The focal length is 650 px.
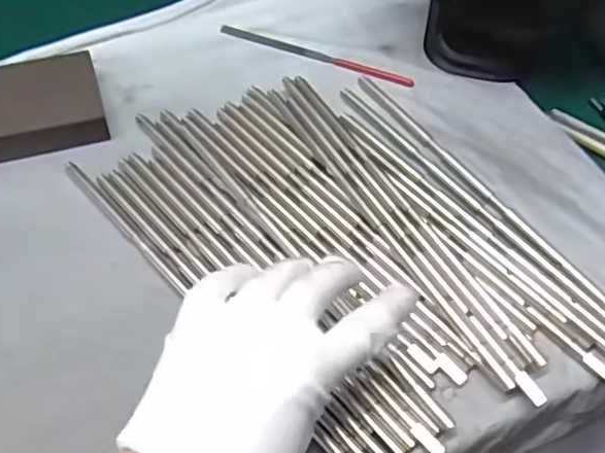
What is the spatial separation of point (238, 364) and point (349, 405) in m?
0.092

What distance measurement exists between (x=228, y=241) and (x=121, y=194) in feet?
0.263

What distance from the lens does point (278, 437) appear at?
0.867 feet

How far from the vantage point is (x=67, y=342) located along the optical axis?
0.364 m

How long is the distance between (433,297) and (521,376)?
64 mm

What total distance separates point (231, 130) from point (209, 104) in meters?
0.028

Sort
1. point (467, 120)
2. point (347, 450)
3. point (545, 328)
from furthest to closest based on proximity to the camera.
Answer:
1. point (467, 120)
2. point (545, 328)
3. point (347, 450)

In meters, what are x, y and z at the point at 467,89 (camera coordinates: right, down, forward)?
(0.123, -0.103, 0.485)

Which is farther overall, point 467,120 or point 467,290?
point 467,120

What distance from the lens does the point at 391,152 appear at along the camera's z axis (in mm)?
447

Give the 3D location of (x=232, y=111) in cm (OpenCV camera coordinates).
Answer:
(-5.0, -8.3, 46.5)

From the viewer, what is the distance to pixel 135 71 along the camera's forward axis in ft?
1.577

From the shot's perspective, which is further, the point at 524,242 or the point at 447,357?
the point at 524,242

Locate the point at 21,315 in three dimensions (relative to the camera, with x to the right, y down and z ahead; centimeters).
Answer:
(-16.2, 5.1, 36.9)

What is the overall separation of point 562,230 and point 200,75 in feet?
0.906

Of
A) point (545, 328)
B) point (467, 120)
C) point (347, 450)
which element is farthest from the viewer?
point (467, 120)

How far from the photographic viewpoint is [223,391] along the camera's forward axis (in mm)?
273

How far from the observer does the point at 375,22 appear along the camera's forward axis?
529 mm

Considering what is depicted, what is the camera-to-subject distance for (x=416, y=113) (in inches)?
18.52

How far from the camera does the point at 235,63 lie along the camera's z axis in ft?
1.604

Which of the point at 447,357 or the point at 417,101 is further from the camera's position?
the point at 417,101

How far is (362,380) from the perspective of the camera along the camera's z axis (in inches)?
13.99

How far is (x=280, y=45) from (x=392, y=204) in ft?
0.578
